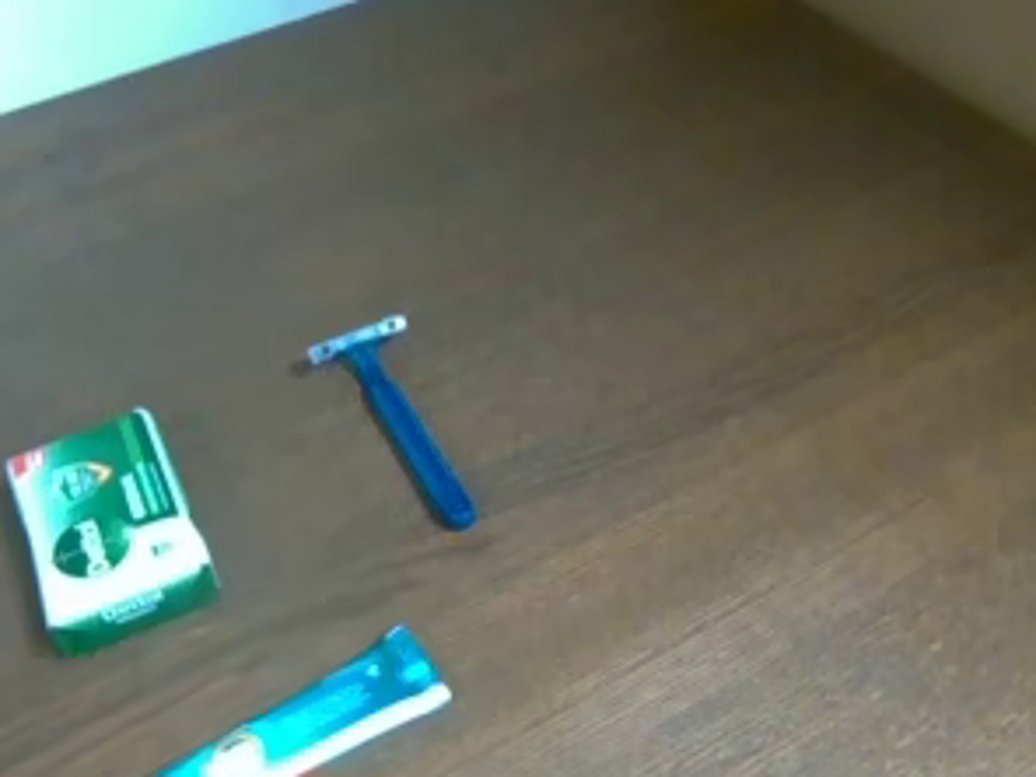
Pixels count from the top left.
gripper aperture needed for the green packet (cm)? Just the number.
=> 5.5
